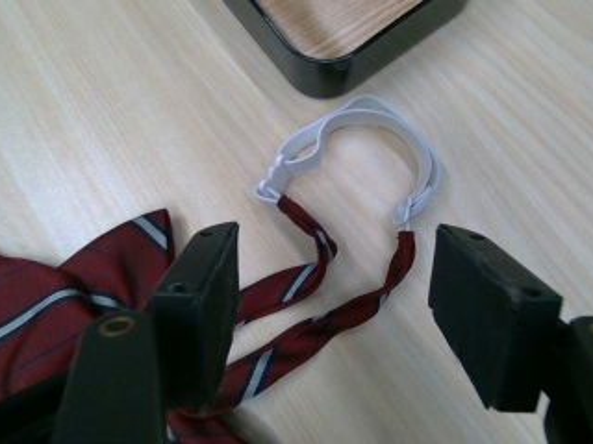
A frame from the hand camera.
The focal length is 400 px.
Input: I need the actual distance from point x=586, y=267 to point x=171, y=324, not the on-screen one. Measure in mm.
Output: Just about 167 millimetres.
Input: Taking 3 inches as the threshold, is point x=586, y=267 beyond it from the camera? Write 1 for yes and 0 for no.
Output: 1
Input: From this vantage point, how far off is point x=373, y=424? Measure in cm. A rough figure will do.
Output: 15 centimetres.
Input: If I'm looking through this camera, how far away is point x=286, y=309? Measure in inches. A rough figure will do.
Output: Point x=286, y=309 sits about 6 inches away.
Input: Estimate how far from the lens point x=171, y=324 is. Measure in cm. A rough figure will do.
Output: Point x=171, y=324 sits about 7 centimetres away.
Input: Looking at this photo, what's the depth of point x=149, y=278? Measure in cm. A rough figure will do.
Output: Estimated at 15 centimetres.
